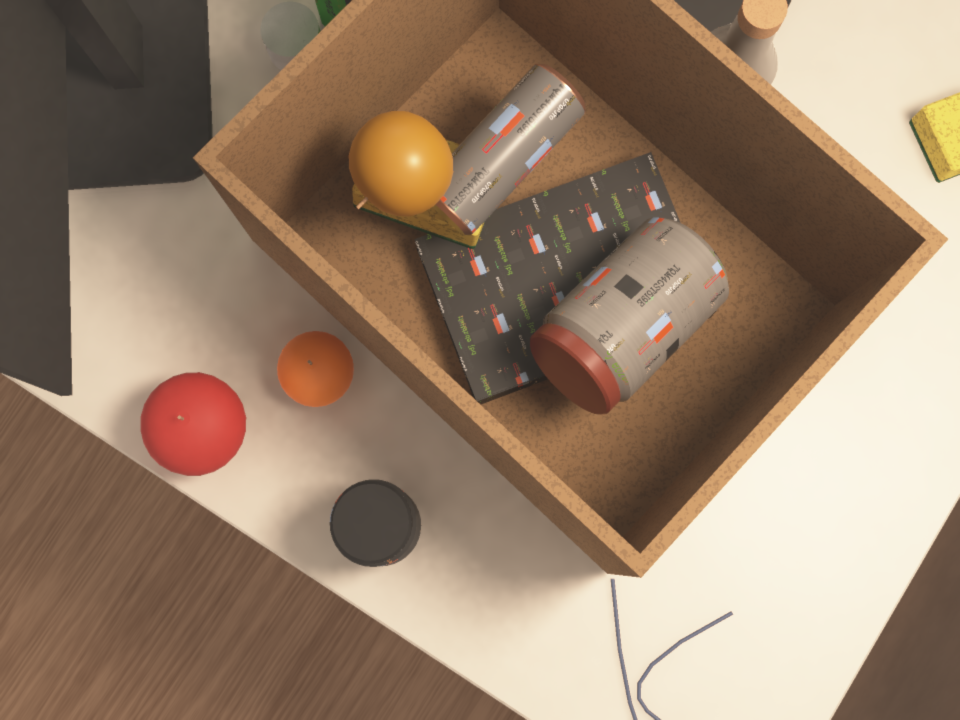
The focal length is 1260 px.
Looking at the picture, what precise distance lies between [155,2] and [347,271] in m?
0.286

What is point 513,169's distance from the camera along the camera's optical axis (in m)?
0.938

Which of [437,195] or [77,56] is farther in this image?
[77,56]

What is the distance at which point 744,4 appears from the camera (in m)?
0.841

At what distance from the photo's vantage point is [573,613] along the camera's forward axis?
3.301 feet

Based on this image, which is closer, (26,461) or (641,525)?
(641,525)

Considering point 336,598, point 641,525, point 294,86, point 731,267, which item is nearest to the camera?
point 294,86

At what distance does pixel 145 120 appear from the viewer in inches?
41.74

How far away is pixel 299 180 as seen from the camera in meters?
1.003

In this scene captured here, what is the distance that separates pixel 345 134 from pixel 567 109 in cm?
18.7

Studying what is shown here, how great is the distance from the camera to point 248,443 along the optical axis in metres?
1.028

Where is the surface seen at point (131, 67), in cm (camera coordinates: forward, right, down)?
(102.7, -28.3, -23.8)

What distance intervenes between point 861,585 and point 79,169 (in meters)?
0.724

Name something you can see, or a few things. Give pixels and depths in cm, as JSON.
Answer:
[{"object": "jar", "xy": [375, 523], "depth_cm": 91.9}, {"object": "can", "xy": [509, 146], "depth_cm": 93.2}]

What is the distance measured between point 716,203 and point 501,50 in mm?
224

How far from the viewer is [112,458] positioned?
1647mm

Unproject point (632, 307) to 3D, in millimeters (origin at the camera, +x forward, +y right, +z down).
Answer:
(908, 109, -38)

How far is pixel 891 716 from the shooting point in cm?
114.3
